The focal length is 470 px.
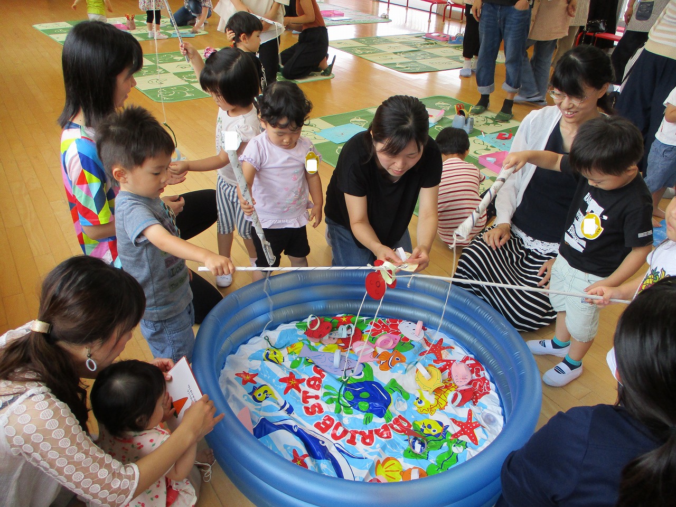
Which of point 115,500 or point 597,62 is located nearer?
point 115,500

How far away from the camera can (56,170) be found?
9.84 feet

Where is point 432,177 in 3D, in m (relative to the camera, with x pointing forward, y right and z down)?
(1.77, 0.35, -0.28)

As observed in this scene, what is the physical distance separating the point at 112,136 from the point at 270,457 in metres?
0.93

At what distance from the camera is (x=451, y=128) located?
8.90 feet

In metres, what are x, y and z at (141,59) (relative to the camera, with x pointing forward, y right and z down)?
(1.48, -0.62, -0.61)

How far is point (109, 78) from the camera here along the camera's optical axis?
1386mm

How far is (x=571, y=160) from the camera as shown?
58.1 inches

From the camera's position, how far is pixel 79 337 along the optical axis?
1.00m

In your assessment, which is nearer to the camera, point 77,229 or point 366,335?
point 77,229

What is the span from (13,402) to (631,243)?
1625 mm

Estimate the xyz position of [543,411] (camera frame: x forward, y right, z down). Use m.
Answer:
(1.68, 0.73, 0.56)

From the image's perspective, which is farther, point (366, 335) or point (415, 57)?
point (415, 57)

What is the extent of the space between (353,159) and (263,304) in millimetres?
663

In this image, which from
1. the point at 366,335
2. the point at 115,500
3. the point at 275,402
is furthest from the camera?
the point at 366,335

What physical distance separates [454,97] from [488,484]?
12.7 feet

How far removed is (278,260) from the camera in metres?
2.04

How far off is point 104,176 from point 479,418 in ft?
4.61

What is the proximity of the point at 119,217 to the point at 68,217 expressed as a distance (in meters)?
1.49

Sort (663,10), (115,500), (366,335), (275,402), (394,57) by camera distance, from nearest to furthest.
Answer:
(115,500), (275,402), (366,335), (663,10), (394,57)

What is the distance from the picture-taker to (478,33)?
15.5 ft

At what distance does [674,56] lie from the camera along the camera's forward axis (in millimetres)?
2342

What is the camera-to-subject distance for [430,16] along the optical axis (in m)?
7.44
